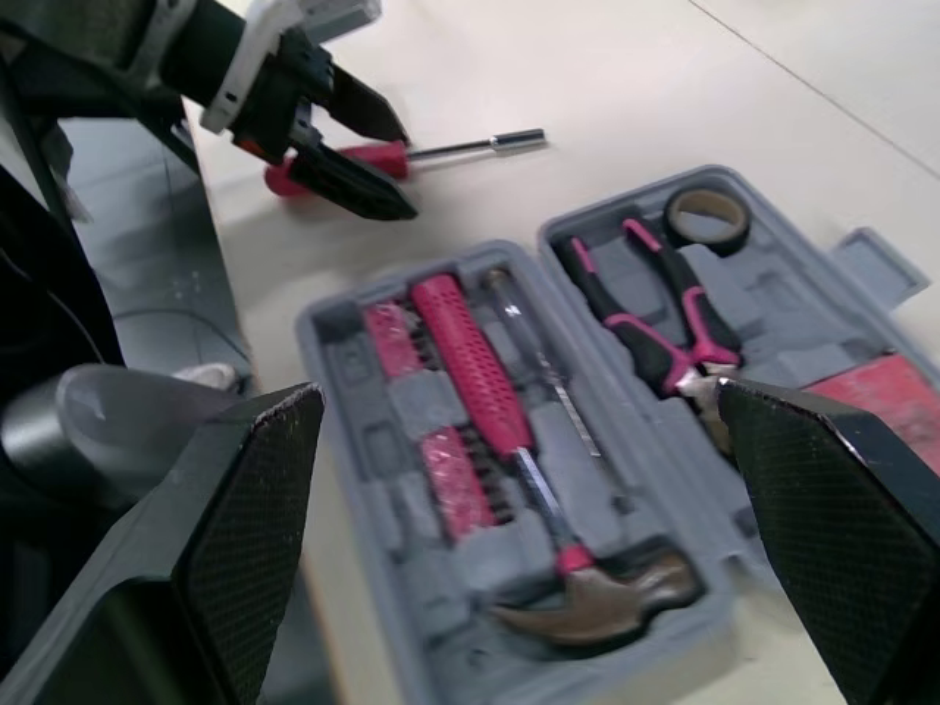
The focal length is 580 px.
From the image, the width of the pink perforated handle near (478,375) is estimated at 2.2 cm.
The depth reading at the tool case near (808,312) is 26.4 cm.
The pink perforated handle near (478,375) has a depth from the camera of 25.6 cm.
